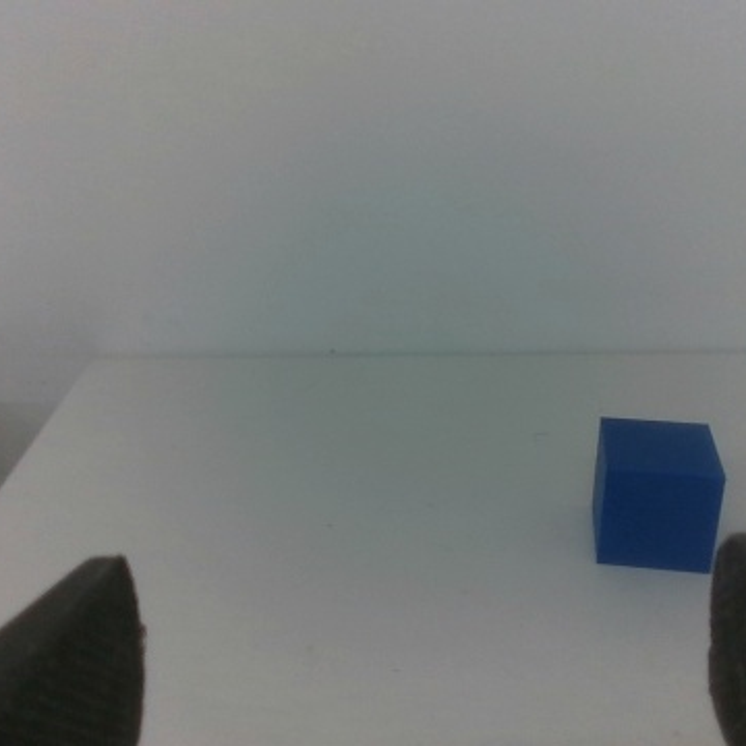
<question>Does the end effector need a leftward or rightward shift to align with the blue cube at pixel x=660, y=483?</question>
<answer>Right</answer>
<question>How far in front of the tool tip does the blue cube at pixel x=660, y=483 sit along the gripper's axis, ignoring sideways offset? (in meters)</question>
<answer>0.263 m</answer>
